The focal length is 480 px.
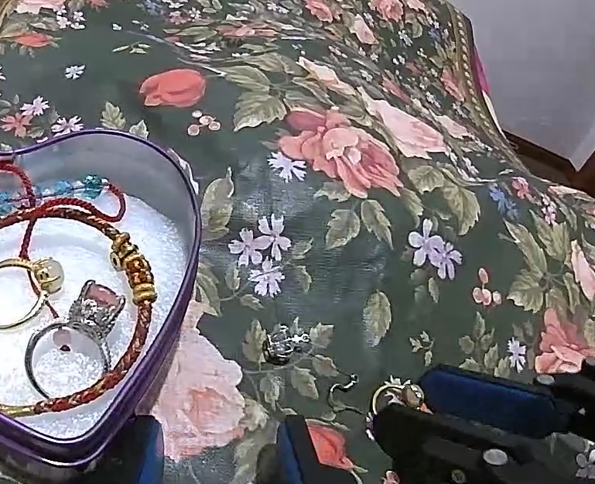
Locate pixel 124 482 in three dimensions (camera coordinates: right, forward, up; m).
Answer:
(-0.033, 0.080, -0.046)

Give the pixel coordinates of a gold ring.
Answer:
[14, 296]

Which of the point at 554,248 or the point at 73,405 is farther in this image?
the point at 554,248

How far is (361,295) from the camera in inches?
6.77

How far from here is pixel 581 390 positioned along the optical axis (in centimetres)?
13.8

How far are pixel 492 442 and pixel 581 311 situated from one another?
15.4 centimetres

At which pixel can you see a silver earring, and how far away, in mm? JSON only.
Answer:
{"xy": [286, 344], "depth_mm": 154}

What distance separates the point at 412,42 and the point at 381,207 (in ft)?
1.90

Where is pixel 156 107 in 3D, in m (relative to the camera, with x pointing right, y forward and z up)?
(-0.055, 0.184, 0.056)

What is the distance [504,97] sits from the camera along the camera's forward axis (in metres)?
1.79

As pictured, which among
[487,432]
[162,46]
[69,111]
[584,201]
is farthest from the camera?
[584,201]

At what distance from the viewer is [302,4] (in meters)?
0.54

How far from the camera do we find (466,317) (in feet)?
0.62

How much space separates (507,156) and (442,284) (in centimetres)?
49.8

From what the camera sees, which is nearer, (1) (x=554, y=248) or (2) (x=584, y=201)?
(1) (x=554, y=248)

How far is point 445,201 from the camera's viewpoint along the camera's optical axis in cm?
20.7

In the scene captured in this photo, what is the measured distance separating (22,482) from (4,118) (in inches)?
5.70

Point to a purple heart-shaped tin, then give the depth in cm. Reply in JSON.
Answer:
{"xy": [95, 444], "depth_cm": 9.0}

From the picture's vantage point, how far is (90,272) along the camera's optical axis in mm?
120

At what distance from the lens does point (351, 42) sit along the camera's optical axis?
568mm

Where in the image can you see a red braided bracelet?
(33, 246)
